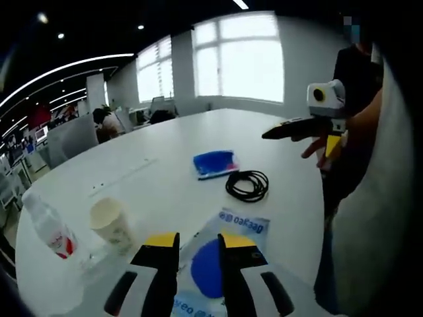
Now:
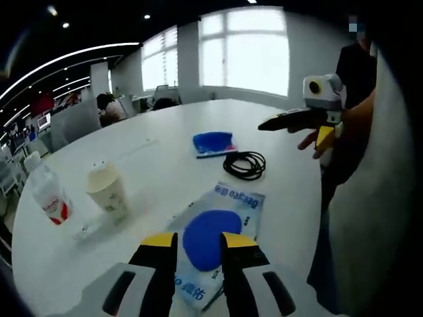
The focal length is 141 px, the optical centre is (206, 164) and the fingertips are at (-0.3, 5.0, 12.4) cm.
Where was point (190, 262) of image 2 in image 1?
[199, 290]
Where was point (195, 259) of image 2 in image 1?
[204, 288]
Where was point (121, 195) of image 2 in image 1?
[125, 229]
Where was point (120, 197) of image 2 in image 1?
[124, 231]
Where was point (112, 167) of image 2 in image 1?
[114, 203]
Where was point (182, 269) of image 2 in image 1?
[193, 298]
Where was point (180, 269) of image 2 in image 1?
[190, 298]
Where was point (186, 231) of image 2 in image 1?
[194, 262]
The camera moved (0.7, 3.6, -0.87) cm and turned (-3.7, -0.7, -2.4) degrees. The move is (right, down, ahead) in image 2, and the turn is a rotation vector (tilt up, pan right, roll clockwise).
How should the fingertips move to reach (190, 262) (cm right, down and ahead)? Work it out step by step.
Same point in image 1: (199, 290)
Lens distortion: too large to triangulate
Estimated depth ≈ 16.0 cm
Right of the camera ≈ -2.2 cm
Down from the camera ≈ 13.4 cm
Offset = (right, down, depth) - fingertips = (-2.2, 13.4, 16.0) - (-0.3, 5.0, 12.4) = (-1.9, 8.4, 3.6) cm
Between the fingers? no
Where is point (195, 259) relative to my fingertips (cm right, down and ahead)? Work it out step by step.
Same point in image 1: (204, 288)
Lens distortion: too large to triangulate
Estimated depth ≈ 16.3 cm
Right of the camera ≈ -1.6 cm
Down from the camera ≈ 13.2 cm
Offset = (right, down, depth) - fingertips = (-1.6, 13.2, 16.3) - (-0.3, 5.0, 12.4) = (-1.3, 8.2, 3.9) cm
Between the fingers? no
